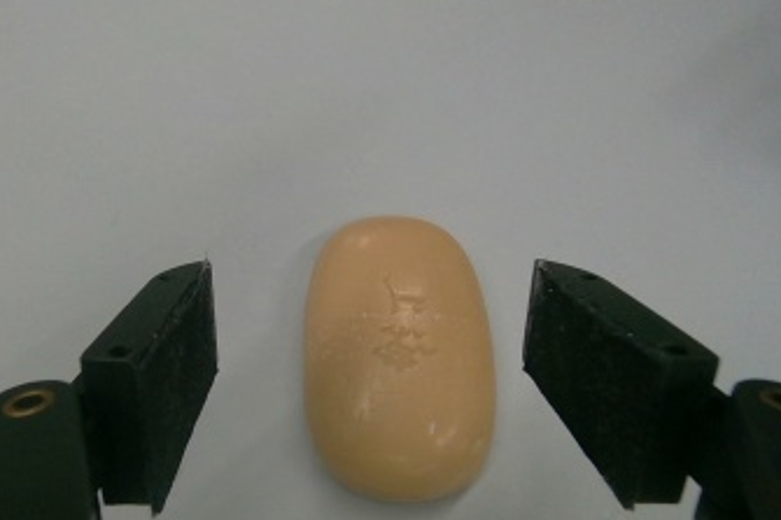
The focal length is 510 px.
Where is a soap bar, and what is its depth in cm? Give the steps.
Pixel: (399, 355)
Edge pixels: (399, 218), (399, 500)
Size in the image = 500 - 218 = 282 px
Actual size: about 8.8 cm
Distance = focal length * actual size / size in the image = 510 * 8.8 / 282 = 15.9 cm
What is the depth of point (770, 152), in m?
0.217
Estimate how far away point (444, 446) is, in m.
0.139
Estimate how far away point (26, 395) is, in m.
0.068
